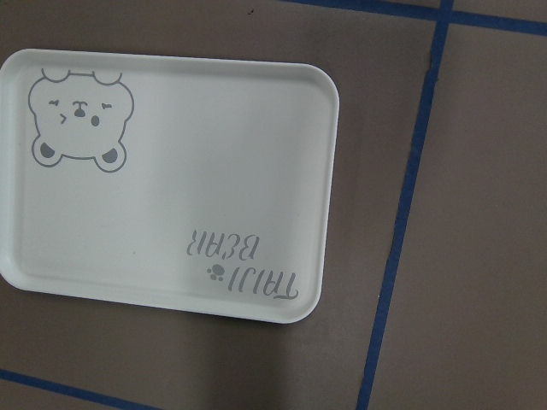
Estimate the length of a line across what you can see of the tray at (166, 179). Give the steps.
True size: about 22.5 cm
Edge pixels: (157, 307), (171, 57)
Size in the image = sqrt((171 - 157)^2 + (307 - 57)^2) = 250 px
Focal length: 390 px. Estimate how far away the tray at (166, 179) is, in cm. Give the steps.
Depth = focal length * true size / size in the image = 390 * 22.5 / 250 = 35.1 cm
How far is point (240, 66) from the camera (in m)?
0.339
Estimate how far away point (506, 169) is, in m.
0.327
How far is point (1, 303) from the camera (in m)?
0.390
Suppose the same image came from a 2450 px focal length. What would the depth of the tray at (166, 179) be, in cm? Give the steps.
Depth = focal length * true size / size in the image = 2450 * 22.5 / 250 = 220.5 cm
